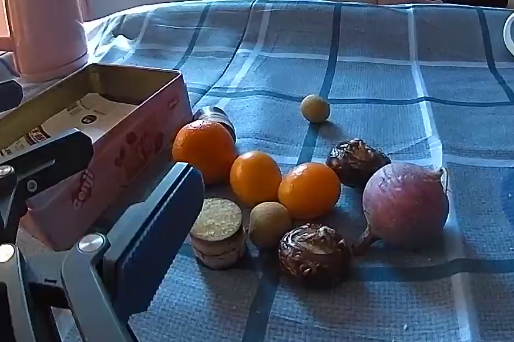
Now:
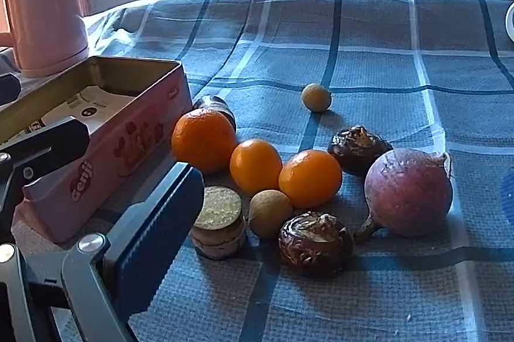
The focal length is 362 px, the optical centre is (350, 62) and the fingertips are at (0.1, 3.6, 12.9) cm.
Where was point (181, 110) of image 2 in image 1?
[181, 120]
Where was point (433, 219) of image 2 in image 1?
[429, 232]
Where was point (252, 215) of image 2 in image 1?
[252, 227]
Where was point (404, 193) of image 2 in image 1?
[401, 207]
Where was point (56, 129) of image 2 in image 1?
[59, 142]
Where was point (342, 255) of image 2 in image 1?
[340, 266]
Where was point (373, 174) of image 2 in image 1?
[371, 187]
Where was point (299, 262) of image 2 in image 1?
[299, 273]
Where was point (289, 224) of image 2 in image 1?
[288, 236]
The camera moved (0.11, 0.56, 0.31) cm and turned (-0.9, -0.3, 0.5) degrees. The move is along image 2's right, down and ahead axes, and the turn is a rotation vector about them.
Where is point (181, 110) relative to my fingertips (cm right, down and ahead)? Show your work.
Match in image 1: (181, 120)
Lens distortion: too large to triangulate
Depth ~ 30.5 cm
Right of the camera ~ -15.6 cm
Down from the camera ~ 4.4 cm
From the fingertips = (right, down, depth) - fingertips = (-15.6, 4.4, 30.5) - (0.1, 3.6, 12.9) = (-15.7, 0.8, 17.6) cm
Between the fingers? no
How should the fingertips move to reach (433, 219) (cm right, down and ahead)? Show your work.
Match in image 1: (429, 232)
Lens distortion: too large to triangulate
Depth ~ 17.4 cm
Right of the camera ~ 4.3 cm
Down from the camera ~ 8.3 cm
From the fingertips = (right, down, depth) - fingertips = (4.3, 8.3, 17.4) - (0.1, 3.6, 12.9) = (4.2, 4.7, 4.5) cm
Between the fingers? no
